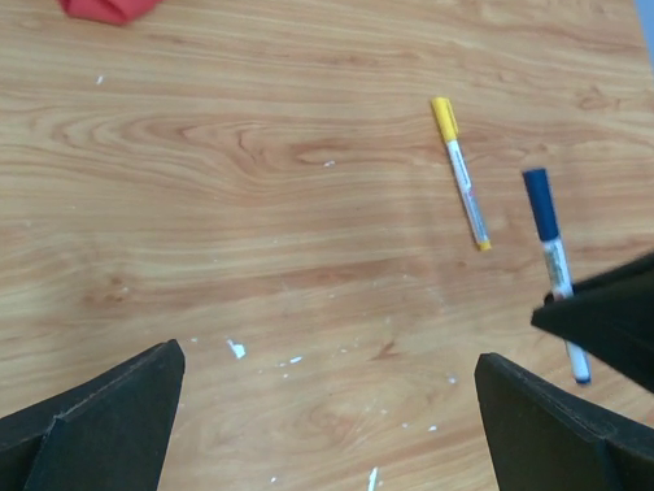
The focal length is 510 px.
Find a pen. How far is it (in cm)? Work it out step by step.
Location: (441, 107)
Endpoints: (439, 98), (487, 249)
Size in pixels = sqrt((487 - 439)^2 + (249 - 98)^2) = 158 px
Real size ≈ 13.9 cm
Depth = focal length * real size / size in pixels = 510 * 13.9 / 158 = 44.9 cm
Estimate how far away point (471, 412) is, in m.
0.411
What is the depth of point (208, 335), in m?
0.321
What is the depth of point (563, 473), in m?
0.092
